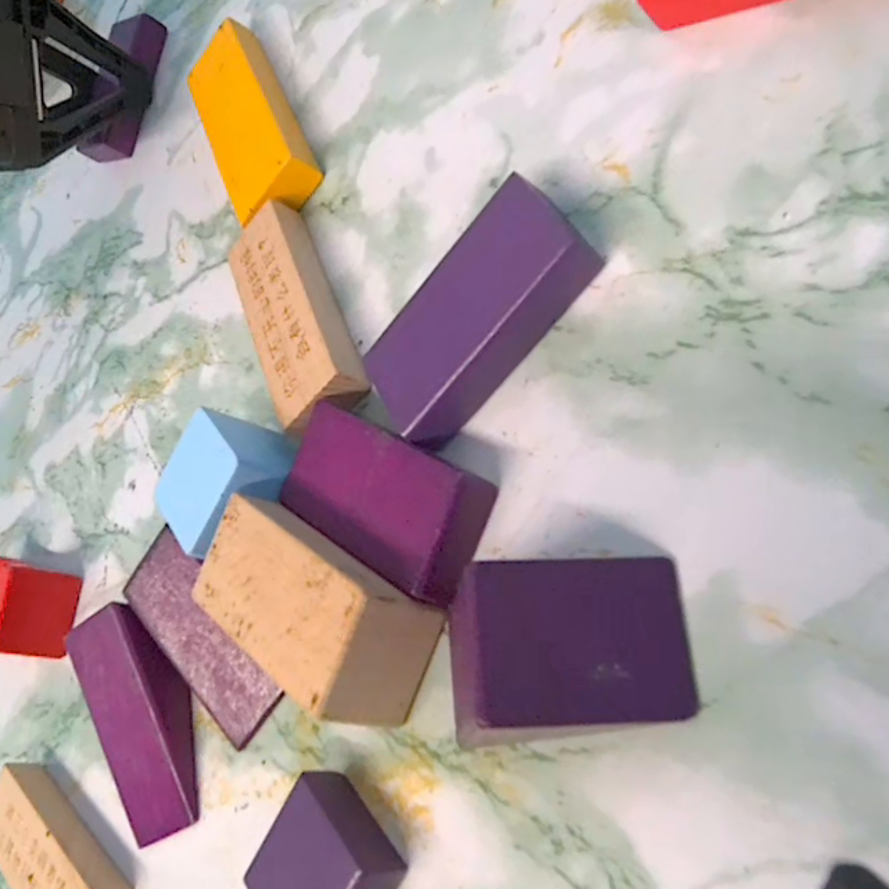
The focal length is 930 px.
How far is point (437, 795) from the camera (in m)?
0.21
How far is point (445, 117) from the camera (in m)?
0.27
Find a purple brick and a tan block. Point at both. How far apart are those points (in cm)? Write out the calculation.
Purple brick: at (518, 265), depth: about 21.3 cm
Tan block: at (323, 624), depth: about 20.5 cm
Offset across the image: about 8.7 cm
Depth offset = 21.3 - 20.5 = 0.8 cm
Distance = sqrt(offset across the image^2 + depth offset^2) = sqrt(8.7^2 + 0.8^2) = 8.7 cm
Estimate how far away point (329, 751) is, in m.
0.23
